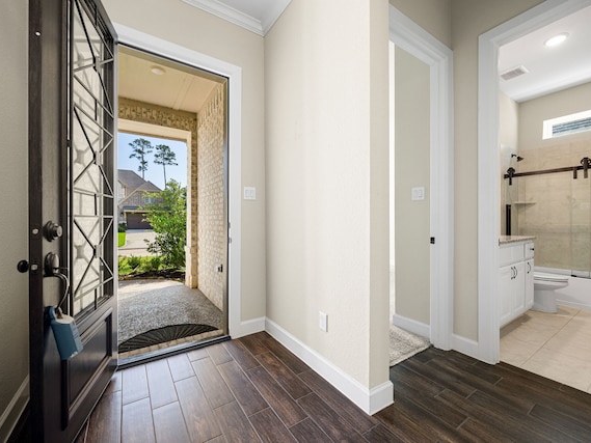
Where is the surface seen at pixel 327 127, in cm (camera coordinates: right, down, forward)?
(21, -61, 171)

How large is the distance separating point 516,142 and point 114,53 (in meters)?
5.67

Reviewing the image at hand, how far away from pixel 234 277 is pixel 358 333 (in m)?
1.23

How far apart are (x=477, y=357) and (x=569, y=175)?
3.76m

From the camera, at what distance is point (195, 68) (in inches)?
85.8

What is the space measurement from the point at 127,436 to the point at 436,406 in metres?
1.59

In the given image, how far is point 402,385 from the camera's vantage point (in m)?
1.63

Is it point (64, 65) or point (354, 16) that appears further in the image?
point (354, 16)

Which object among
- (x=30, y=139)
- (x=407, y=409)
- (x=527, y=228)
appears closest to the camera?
(x=30, y=139)

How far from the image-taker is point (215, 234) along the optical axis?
3374 millimetres

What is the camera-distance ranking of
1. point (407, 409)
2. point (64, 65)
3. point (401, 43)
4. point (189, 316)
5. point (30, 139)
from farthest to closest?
1. point (189, 316)
2. point (401, 43)
3. point (407, 409)
4. point (64, 65)
5. point (30, 139)

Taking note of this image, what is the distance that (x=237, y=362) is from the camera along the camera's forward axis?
1901 mm

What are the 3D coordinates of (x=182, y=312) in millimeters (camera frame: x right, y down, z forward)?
(-1360, 1098, 3136)

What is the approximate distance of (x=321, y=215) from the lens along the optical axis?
178 centimetres

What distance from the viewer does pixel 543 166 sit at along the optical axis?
13.7 ft

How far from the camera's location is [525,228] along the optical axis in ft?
14.3

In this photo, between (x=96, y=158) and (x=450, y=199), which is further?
(x=450, y=199)

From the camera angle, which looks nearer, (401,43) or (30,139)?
(30,139)

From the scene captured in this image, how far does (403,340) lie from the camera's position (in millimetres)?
2242

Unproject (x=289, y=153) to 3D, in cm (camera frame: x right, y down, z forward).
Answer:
(-5, -55, 212)

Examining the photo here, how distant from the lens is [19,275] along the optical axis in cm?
140

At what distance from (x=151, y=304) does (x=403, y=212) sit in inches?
128

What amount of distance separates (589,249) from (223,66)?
5170mm
